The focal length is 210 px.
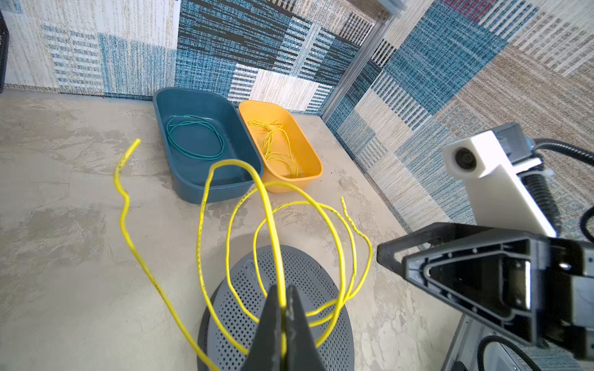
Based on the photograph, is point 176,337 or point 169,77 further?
point 169,77

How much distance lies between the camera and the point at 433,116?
0.59 metres

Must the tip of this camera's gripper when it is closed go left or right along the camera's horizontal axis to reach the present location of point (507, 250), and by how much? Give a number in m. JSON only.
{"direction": "right", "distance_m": 0.149}

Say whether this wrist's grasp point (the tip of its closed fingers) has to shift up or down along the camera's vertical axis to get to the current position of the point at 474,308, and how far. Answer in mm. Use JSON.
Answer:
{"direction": "down", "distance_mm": 31}

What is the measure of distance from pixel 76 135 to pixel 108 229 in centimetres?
17.9

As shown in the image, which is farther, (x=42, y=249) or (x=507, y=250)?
(x=42, y=249)

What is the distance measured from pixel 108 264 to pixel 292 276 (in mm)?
244

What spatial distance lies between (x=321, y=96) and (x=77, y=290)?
79.2 centimetres

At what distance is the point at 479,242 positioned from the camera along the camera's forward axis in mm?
143

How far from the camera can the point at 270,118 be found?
0.60 metres

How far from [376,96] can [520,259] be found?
2.208ft

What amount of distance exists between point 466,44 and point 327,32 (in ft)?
1.15

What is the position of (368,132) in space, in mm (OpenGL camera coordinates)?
(298, 157, -749)

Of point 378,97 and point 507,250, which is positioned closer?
point 507,250

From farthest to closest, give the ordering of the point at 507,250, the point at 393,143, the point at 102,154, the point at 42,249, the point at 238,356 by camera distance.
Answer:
the point at 393,143 > the point at 102,154 > the point at 42,249 > the point at 238,356 > the point at 507,250

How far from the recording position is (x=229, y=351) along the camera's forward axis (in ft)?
0.73

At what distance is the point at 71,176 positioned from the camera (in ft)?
1.02

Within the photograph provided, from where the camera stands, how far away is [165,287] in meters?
0.28

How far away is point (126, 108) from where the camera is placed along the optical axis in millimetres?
429

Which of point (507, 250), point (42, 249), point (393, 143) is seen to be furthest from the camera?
point (393, 143)

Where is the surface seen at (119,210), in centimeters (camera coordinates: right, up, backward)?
(-24.9, -4.4, -31.3)

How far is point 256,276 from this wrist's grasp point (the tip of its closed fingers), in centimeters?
20.3

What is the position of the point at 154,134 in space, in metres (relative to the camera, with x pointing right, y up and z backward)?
(-0.265, 0.085, -0.422)

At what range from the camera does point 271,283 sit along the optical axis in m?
0.28

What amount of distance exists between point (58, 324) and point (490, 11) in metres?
0.92

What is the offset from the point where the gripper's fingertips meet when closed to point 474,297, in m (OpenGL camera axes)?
(0.136, -0.028, -0.055)

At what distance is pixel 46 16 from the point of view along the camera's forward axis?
0.33 m
